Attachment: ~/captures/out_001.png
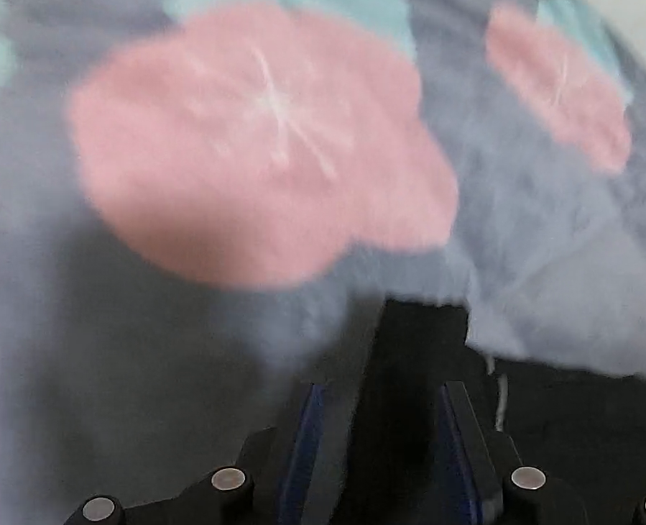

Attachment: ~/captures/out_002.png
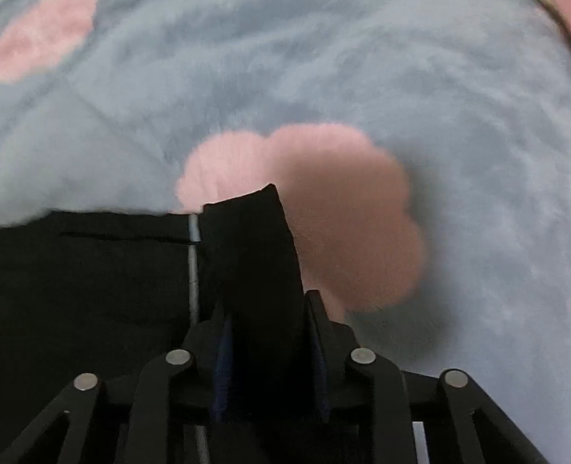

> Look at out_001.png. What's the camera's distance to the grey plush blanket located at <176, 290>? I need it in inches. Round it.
8
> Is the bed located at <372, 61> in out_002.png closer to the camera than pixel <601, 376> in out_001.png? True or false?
True.
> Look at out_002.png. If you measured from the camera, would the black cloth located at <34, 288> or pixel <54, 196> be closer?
black cloth located at <34, 288>
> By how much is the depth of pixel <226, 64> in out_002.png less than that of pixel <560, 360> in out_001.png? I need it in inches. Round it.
2
